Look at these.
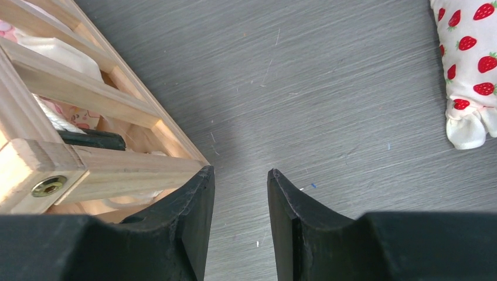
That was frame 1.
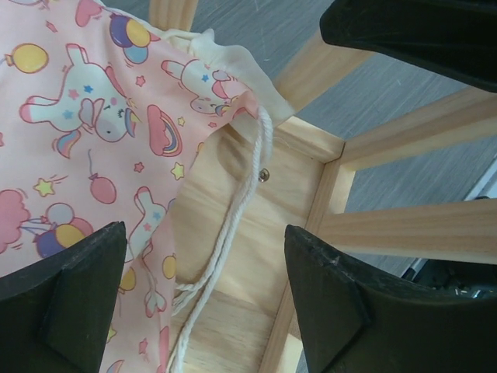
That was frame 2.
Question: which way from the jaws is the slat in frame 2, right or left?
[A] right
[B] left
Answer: A

